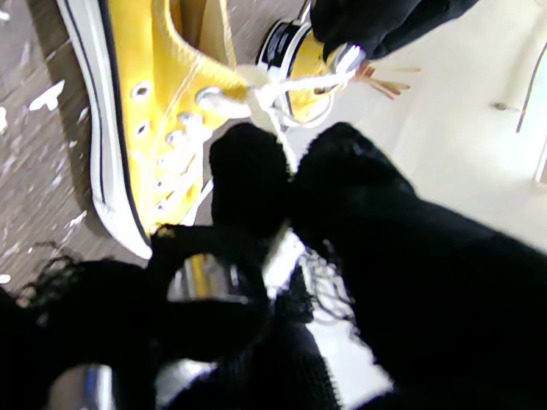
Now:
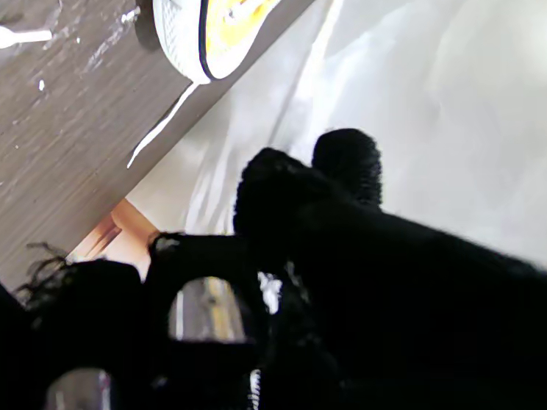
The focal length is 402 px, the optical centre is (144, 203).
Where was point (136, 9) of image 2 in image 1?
[82, 213]
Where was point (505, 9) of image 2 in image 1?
[437, 134]
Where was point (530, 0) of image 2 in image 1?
[456, 123]
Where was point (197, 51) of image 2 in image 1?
[143, 238]
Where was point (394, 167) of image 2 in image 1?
hidden
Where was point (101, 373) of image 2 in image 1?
on the gripper
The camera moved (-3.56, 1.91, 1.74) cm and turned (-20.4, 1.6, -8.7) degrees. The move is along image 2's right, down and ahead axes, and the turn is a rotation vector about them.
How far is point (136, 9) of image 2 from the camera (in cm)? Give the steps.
Match in image 1: (82, 213)
Lens distortion: small
Corrected for the turn = (82, 213) rotated by (20.4, -1.6, 8.7) degrees = (77, 54)
Shift in x = 77 − 136 = -59 px
Pixels from centre = 77 − 144 = -67 px
Depth = (focal length × move right − pixels from centre × move ahead) ÷ shift = (402 × (-3.56) − (-67) × 1.74) ÷ (-59) = (-1431.12 − (-116.58)) ÷ (-59) = -1314.54 ÷ (-59) = 22.3 cm
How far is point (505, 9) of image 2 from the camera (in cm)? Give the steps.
Match in image 1: (437, 134)
Lens distortion: too large to triangulate
Estimated depth ≈ 54.0 cm
